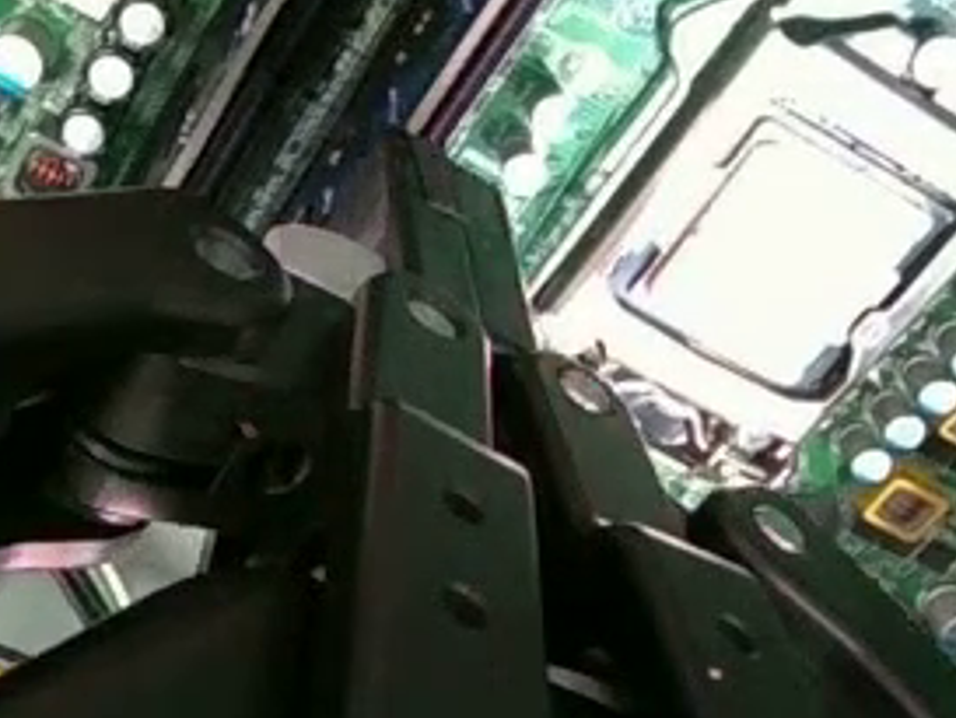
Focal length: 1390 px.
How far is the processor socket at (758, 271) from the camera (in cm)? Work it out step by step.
Actual size ≈ 5.6 cm
Edge pixels: (682, 401), (879, 70)
Size in the image = √((879 - 682)² + (401 - 70)²) = 385 px
Distance = focal length × actual size / size in the image = 1390 × 5.6 / 385 = 20.2 cm
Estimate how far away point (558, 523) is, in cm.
10.9
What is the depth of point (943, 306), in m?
0.205
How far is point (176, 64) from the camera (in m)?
0.187
